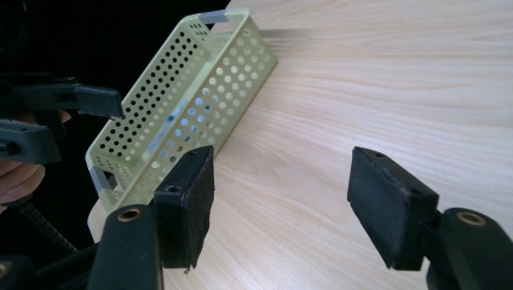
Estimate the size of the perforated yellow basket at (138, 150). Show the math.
Real size ≈ 28.7 cm
Edges: (108, 212), (249, 15)
Size in the image = √((249 − 108)² + (212 − 15)²) = 242 px
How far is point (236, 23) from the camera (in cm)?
36.1
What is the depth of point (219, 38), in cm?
43.4
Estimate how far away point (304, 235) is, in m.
0.233
